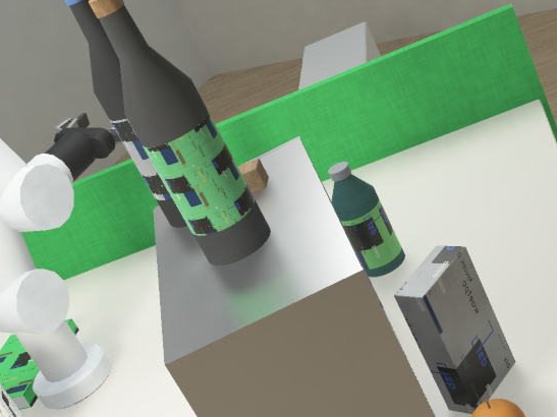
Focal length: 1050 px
### How far from the camera would you say the bottle at column 182, row 141 is, in centimeters?
About 104 centimeters from the camera.

### How far away from the viewer does the spot at pixel column 69, row 315 sit, in centimeters?
Somewhere near 186 centimeters.

### Which object has the greater depth, the spot at pixel column 55, row 357 or the cube at column 255, row 175?
The spot at pixel column 55, row 357, I'd say.

### Estimate how far from the lens the spot at pixel column 87, row 236 is. Report lengths in centimeters.
The camera is 196 centimeters from the spot at pixel column 87, row 236.

### Could you work out the distance between the cube at column 255, row 175 and the bottle at column 182, row 141, in centimeters?
Approximately 20 centimeters.

